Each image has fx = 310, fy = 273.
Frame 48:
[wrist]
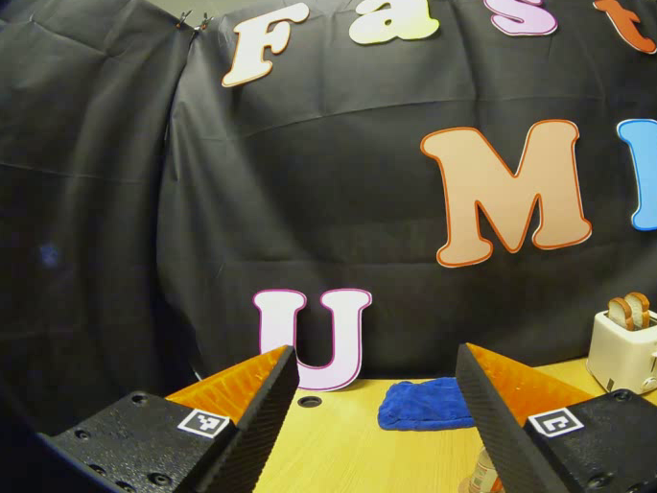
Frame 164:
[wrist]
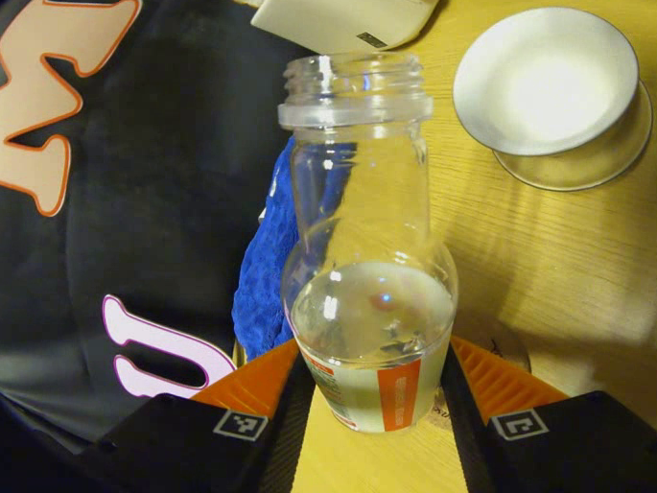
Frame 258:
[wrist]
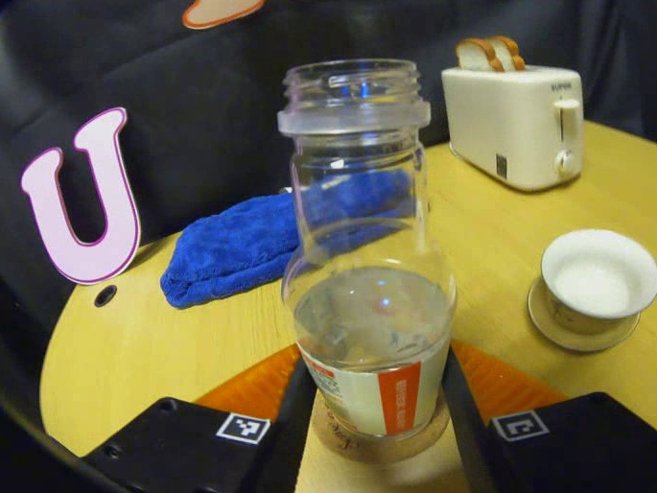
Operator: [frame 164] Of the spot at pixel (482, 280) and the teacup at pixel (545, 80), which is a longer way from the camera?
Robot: spot at pixel (482, 280)
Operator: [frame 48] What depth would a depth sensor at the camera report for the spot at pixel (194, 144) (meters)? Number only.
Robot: 0.757
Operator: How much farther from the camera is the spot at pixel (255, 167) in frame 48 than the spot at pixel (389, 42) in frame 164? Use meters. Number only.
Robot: 0.464
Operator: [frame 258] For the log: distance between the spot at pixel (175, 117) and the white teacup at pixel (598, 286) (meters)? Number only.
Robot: 0.527
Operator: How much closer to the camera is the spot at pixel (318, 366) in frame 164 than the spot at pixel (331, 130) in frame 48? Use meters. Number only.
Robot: 0.524
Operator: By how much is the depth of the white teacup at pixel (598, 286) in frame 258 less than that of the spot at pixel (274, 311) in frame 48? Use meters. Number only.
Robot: 0.547
